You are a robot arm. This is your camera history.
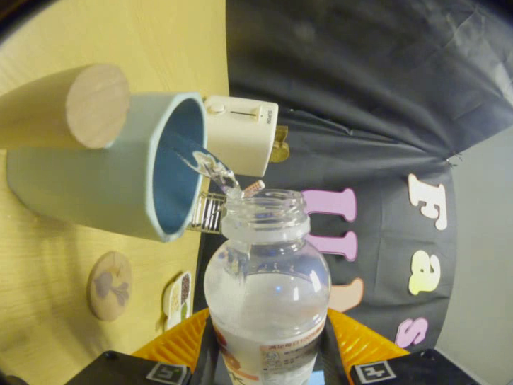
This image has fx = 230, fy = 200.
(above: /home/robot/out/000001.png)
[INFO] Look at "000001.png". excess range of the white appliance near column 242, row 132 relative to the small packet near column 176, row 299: 10.8 cm
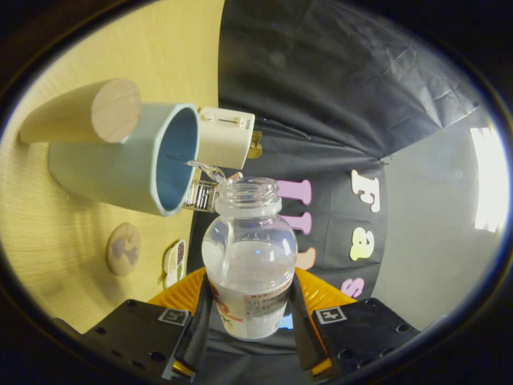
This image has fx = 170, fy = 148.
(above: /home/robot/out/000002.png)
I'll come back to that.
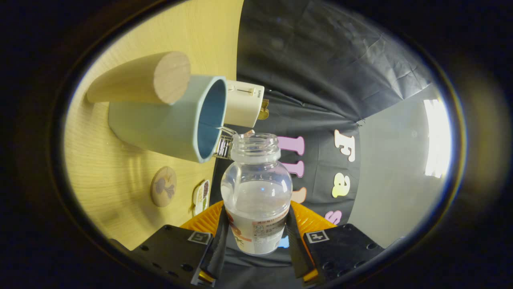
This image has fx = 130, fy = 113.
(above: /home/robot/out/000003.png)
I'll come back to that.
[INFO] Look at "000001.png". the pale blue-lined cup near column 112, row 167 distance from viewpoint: 6.2 cm
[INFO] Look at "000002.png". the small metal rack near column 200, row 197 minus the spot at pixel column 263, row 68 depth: -29.9 cm
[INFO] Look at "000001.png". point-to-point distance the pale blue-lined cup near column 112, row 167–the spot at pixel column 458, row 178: 179.3 cm
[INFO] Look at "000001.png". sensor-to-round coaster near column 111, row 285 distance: 16.4 cm
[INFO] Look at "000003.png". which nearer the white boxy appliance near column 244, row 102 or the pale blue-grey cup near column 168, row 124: The pale blue-grey cup
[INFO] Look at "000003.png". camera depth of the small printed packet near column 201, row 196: 34.5 cm
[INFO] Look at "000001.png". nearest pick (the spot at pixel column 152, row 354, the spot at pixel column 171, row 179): The spot at pixel column 152, row 354
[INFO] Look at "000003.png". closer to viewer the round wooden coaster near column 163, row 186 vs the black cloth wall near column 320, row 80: The round wooden coaster
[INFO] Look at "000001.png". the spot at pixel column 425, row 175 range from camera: 110.2 cm
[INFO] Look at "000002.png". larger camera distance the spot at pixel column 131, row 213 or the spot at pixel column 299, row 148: The spot at pixel column 299, row 148
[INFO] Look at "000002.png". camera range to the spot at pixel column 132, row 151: 5.4 cm
